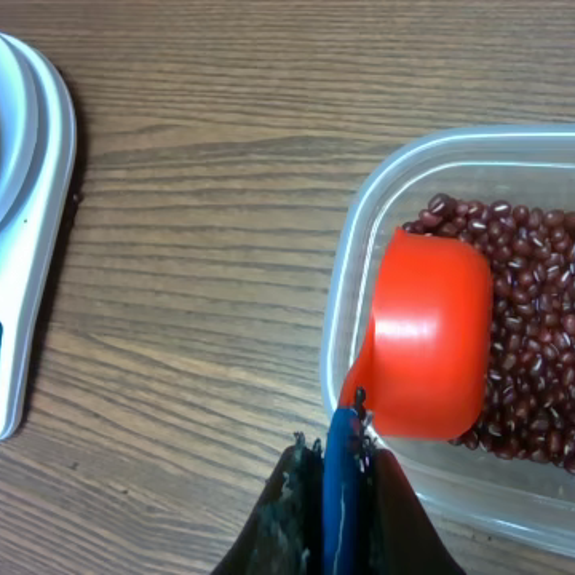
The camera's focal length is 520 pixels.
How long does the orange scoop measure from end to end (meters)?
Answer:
I'd guess 0.058 m.
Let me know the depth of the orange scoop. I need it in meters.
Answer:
It's 0.139 m away.
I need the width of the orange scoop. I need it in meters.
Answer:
About 0.035 m across.
